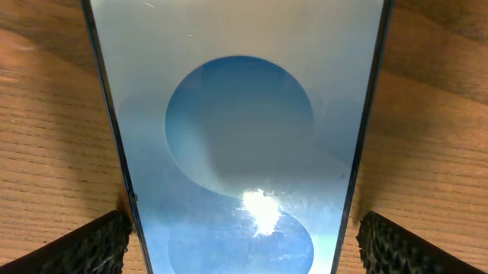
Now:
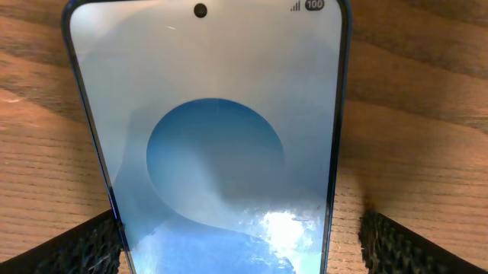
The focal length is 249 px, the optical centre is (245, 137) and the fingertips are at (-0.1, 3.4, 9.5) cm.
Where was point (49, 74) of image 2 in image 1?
[74, 19]
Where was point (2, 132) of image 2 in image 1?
[11, 84]
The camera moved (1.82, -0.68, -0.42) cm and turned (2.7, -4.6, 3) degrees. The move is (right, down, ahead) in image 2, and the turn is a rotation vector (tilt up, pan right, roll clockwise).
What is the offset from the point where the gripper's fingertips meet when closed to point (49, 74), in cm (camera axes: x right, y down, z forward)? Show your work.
In image 1: (74, 19)
Lens distortion: small
Corrected for the turn = (74, 19) rotated by (-2.7, 4.6, -3) degrees = (100, 46)
Shift in x = 100 - 49 = 51 px
Pixels from centre = 100 - 245 = -145 px
Depth = (focal length * move right - pixels from centre * move ahead) / shift = (249 * 1.82 - (-145) * (-0.42)) / 51 = (453.18 - 60.9) / 51 = 392.28 / 51 = 7.7 cm
Right of the camera: about -6.2 cm
Down from the camera: about -2.0 cm
Offset = (right, down, depth) - fingertips = (-6.2, -2.0, 7.7) - (-0.1, 3.4, 9.5) = (-6.1, -5.4, -1.8) cm
If I closed now, would that point be between the fingertips? no
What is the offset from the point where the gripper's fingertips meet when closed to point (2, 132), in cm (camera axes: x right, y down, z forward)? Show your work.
In image 1: (11, 84)
Lens distortion: small
Corrected for the turn = (11, 84) rotated by (-2.7, 4.6, -3) degrees = (46, 110)
Shift in x = 46 - 2 = 44 px
Pixels from centre = 46 - 245 = -199 px
Depth = (focal length * move right - pixels from centre * move ahead) / shift = (249 * 1.82 - (-199) * (-0.42)) / 44 = (453.18 - 83.58) / 44 = 369.6 / 44 = 8.4 cm
Right of the camera = (x - centre x) * depth / focal length = (2 - 245) * 8.4 / 249 = -8.2 cm
Down from the camera = (y - centre y) * depth / focal length = (132 - 137) * 8.4 / 249 = -0.2 cm
Offset = (right, down, depth) - fingertips = (-8.2, -0.2, 8.4) - (-0.1, 3.4, 9.5) = (-8.1, -3.6, -1.1) cm
If I closed now, would that point be between the fingertips? no
